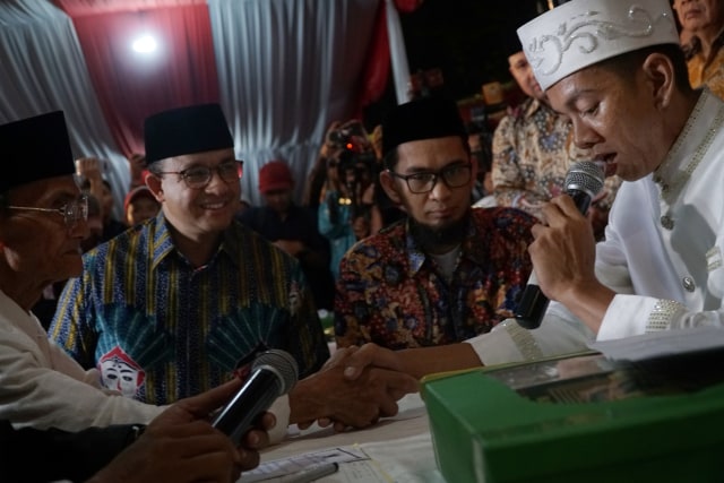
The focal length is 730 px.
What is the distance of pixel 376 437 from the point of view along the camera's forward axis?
163 centimetres

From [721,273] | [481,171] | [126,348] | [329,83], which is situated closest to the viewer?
[721,273]

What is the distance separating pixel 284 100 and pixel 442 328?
5.08 m

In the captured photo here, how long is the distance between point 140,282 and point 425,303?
3.45 feet

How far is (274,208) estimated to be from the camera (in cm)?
521

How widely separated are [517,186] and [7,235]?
267 cm

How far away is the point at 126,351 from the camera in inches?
102

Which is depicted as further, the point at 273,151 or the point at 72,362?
the point at 273,151

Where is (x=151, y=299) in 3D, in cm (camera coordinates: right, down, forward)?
(-77, 21, 266)

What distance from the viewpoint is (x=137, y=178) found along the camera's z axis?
586cm

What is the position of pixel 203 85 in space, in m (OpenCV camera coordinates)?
(-1.52, -1.50, 6.95)

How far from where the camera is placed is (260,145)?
295 inches

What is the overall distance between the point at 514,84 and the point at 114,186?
4160 millimetres

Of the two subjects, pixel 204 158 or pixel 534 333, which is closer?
pixel 534 333

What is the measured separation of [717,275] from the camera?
1.59 meters

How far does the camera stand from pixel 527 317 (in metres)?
1.58

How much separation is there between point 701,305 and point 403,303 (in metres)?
1.09

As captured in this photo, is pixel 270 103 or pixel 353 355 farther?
pixel 270 103

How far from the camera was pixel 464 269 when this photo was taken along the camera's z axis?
263 cm

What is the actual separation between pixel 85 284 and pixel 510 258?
155cm

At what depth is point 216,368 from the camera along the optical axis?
2623 mm

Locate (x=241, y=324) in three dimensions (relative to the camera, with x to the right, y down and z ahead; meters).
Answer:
(-0.44, 0.30, 2.68)

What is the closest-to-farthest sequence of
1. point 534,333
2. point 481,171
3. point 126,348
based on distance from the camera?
point 534,333, point 126,348, point 481,171
